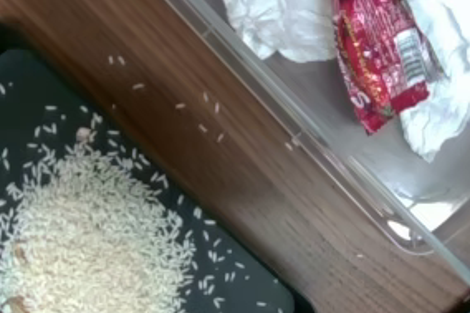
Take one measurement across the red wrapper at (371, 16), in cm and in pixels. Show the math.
Actual size ≈ 4.2 cm
Endpoints: (336, 27), (406, 7)
Apparent size = √((406 - 336)² + (27 - 7)²) = 73 px
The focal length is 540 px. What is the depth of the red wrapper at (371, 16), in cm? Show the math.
Depth = focal length × actual size / apparent size = 540 × 4.2 / 73 = 31.1 cm
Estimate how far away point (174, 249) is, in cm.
35.2
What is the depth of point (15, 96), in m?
0.33
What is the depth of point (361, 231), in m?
0.36
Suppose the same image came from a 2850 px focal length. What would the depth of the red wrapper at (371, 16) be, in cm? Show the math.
Depth = focal length × actual size / apparent size = 2850 × 4.2 / 73 = 164.0 cm
